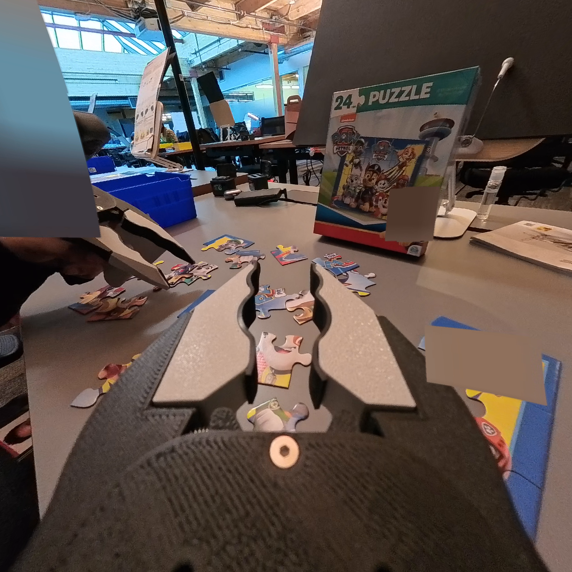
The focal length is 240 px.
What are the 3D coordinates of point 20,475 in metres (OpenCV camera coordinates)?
(-0.211, 0.151, 0.191)

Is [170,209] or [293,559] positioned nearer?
[293,559]

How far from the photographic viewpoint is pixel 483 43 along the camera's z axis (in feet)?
0.980

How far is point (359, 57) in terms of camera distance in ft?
1.330

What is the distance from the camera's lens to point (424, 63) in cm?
34.2

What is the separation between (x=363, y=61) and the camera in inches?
15.83

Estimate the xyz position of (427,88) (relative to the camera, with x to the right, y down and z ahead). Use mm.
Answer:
(170, -239, 290)

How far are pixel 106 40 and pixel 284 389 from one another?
779.1 centimetres

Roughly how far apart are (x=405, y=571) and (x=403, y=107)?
41.0cm

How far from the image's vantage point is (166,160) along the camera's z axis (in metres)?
1.236

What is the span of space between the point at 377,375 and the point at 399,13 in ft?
1.779

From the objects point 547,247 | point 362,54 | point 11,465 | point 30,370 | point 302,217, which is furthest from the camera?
point 302,217

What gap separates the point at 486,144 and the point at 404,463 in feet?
1.360

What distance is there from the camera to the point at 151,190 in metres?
0.526

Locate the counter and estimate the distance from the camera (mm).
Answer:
(433,278), 307 mm

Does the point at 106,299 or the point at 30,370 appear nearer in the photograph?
the point at 30,370

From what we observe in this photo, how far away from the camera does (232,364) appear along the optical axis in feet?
0.239

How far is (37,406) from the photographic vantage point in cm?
20.5
